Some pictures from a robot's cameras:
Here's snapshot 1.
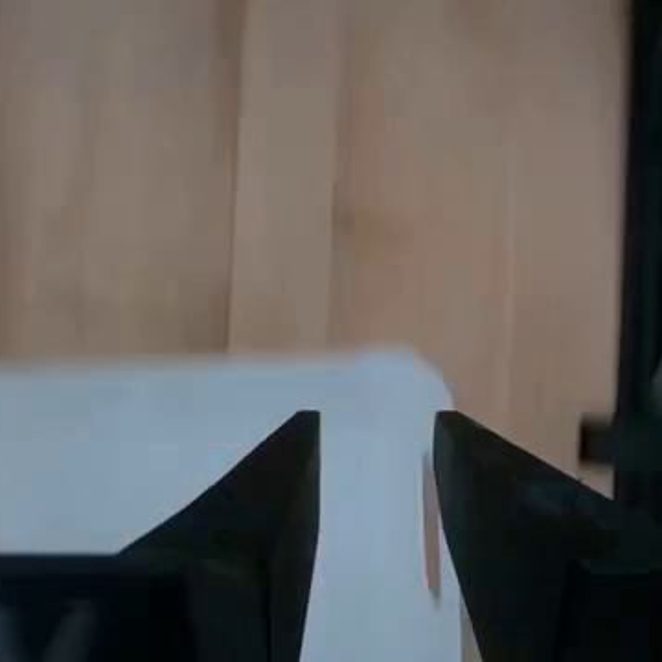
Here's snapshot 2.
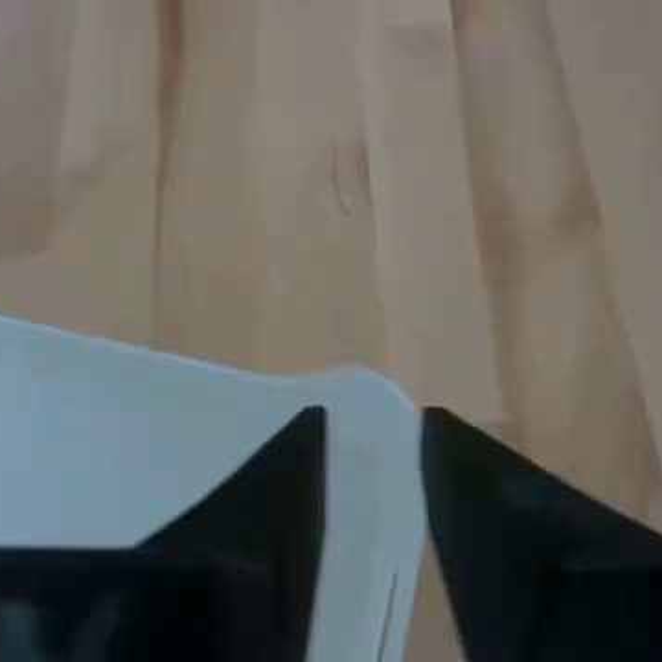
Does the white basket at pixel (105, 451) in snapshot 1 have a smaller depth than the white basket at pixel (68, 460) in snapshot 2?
nope
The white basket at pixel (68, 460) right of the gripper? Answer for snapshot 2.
nope
